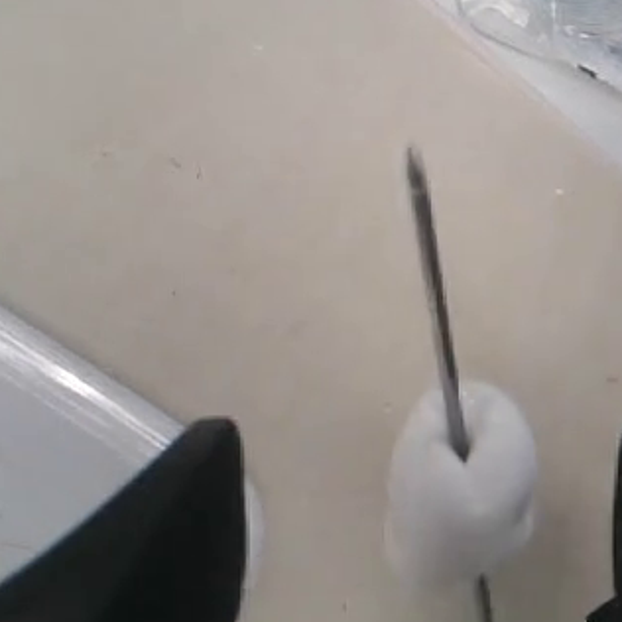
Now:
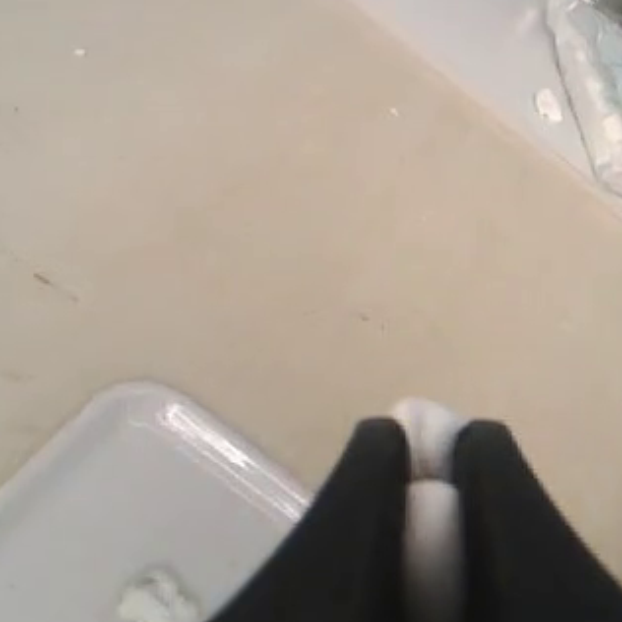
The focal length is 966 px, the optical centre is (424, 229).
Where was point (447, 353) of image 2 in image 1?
[279, 207]
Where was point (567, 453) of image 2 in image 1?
[416, 316]
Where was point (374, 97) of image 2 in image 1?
out of view
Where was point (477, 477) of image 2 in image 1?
on the gripper
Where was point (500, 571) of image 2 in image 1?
on the gripper
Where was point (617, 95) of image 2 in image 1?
out of view
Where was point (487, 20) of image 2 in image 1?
out of view
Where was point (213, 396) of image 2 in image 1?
out of view
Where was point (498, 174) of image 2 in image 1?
[350, 8]
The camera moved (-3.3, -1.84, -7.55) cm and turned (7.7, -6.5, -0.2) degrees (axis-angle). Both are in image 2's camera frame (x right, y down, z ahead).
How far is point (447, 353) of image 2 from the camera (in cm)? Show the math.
In image 1: (279, 207)
Lens distortion: small
With the camera's turn undone = (279, 207) rotated by (-7.7, 6.5, 0.2) degrees = (389, 337)
Disparity in x = 389 - 447 = -58 px
Pixels from centre = 389 - 424 = -35 px
Depth = (focal length * move right - pixels from centre * move ahead) / disparity = (966 * (-3.3) - (-35) * (-7.55)) / (-58) = (-3187.8 - 264.25) / (-58) = -3452.05 / (-58) = 59.5 cm
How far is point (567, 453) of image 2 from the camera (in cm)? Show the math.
In image 1: (416, 316)
Lens distortion: small
With the camera's turn undone = (416, 316) rotated by (-7.7, 6.5, 0.2) degrees = (527, 450)
Disparity in x = 527 - 567 = -40 px
Pixels from centre = 527 - 424 = 103 px
Depth = (focal length * move right - pixels from centre * move ahead) / disparity = (966 * (-3.3) - 103 * (-7.55)) / (-40) = (-3187.8 - (-777.65)) / (-40) = -2410.15 / (-40) = 60.3 cm
